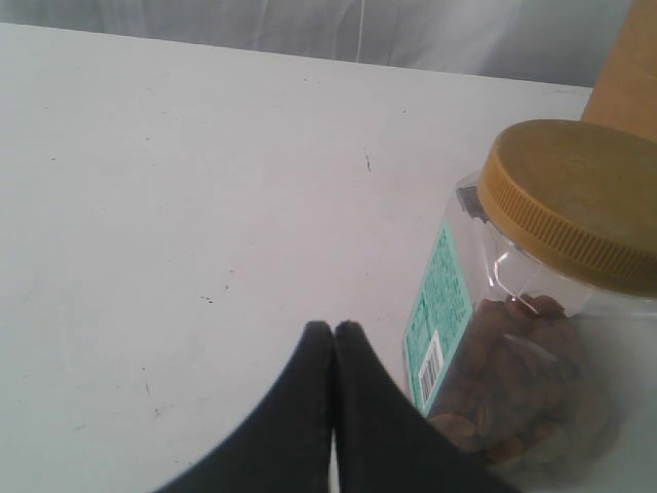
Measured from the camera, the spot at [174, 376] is 27.9 cm away.
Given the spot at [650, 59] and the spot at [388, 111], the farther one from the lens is the spot at [388, 111].
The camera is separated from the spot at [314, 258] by 36.9 cm.
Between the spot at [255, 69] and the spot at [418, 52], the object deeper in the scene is the spot at [418, 52].
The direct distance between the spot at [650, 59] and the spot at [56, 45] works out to 60.8 cm.
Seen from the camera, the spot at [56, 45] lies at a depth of 60.5 cm.
